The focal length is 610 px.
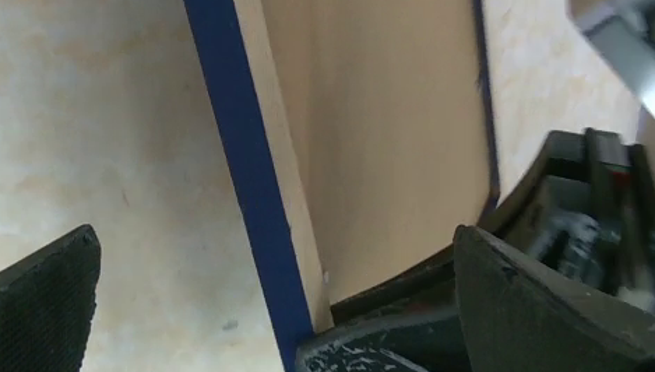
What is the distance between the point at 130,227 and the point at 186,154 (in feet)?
0.17

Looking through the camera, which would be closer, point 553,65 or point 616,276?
point 616,276

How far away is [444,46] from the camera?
42.9 cm

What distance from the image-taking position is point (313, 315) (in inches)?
8.73

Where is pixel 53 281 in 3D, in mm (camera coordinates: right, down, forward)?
(-53, 19, 113)

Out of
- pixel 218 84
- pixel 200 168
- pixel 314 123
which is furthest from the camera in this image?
pixel 200 168

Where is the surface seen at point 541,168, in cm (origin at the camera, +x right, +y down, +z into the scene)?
(6.3, -0.5, 18.6)

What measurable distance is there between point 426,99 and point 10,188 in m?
0.25

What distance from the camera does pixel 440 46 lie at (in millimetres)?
420

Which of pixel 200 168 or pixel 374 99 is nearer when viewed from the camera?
pixel 374 99

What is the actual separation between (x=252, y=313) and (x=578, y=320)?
1.077 feet

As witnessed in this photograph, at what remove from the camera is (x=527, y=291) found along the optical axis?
4.26 inches

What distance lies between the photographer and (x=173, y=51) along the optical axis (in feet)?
1.07

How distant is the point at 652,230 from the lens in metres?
0.16

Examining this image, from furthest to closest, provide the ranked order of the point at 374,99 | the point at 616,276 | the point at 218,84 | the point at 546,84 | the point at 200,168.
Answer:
the point at 546,84, the point at 200,168, the point at 374,99, the point at 218,84, the point at 616,276

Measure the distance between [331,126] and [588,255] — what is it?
0.442ft

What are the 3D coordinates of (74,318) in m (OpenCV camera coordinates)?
(-0.054, 0.028, 0.126)

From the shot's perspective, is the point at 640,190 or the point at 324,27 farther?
the point at 324,27

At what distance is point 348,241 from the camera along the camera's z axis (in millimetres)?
285

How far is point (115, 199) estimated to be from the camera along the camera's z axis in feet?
1.05

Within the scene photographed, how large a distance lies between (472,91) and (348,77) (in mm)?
246

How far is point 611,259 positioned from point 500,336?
0.06 meters

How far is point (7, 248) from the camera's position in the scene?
0.949 feet
